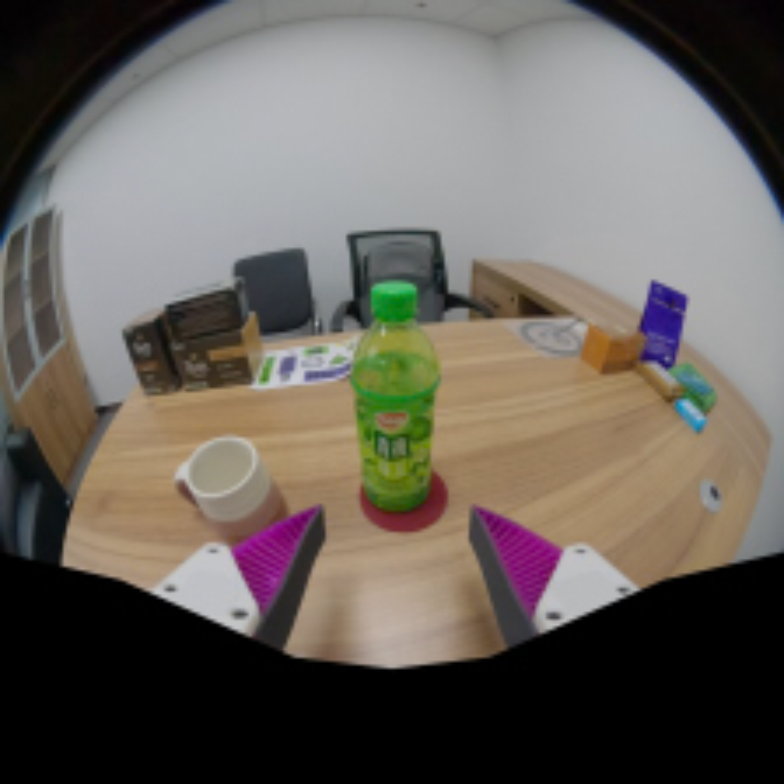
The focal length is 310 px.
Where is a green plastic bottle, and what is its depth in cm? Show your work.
Position in the image: (397, 372)
Opposite edges: (358, 395), (432, 395)
Apparent span = 432 - 358 = 74 px
True span ≈ 5.3 cm
Distance = focal length * true span / apparent span = 310 * 5.3 / 74 = 22.2 cm
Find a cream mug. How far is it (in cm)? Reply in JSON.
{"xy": [225, 477], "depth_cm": 26.7}
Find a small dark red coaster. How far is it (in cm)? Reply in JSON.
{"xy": [435, 509], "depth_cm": 28.0}
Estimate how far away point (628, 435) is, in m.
0.342
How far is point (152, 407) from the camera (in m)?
0.424
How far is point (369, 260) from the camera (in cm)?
111.6
